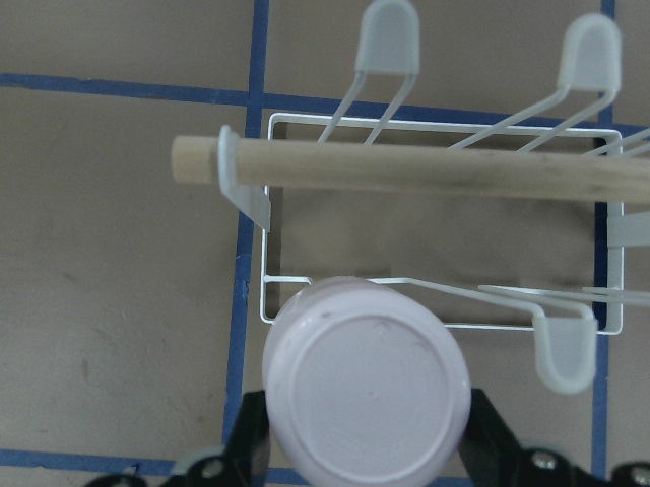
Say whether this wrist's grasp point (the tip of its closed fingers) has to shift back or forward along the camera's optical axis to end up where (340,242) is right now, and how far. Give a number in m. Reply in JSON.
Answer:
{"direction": "forward", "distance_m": 0.144}

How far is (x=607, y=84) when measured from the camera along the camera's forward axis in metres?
0.154

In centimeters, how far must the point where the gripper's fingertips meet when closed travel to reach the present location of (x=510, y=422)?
18.7

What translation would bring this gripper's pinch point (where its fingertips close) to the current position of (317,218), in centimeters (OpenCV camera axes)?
(-1.8, -7.4, 14.4)

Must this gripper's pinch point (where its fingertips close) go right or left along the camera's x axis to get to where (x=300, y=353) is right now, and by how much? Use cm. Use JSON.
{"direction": "left", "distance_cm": 2.0}

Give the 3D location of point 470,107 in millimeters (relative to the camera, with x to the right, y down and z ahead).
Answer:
(95, -90, 312)

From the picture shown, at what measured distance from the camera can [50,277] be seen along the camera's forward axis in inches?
11.72

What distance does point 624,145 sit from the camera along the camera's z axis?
31.1cm

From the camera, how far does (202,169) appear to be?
13.2 centimetres

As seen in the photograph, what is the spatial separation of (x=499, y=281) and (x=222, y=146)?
23.2 centimetres

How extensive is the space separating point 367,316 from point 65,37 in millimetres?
293

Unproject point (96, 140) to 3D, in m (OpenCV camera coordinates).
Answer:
(-0.148, -0.066, 0.303)

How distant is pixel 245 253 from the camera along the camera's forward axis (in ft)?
0.992

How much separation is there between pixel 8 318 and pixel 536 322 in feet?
0.998

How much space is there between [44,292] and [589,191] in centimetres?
30.4

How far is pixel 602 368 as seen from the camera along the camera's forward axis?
12.05 inches

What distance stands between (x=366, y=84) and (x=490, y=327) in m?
0.177

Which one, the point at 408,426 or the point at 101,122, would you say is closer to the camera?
the point at 408,426

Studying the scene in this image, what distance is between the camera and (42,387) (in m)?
0.294

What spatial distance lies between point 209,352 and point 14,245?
0.463ft

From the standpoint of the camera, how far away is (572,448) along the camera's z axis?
30.3 centimetres

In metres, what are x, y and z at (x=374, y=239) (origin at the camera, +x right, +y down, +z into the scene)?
(0.030, -0.002, 0.305)

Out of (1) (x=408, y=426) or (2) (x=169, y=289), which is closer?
(1) (x=408, y=426)

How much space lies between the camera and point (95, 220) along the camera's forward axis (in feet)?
0.986
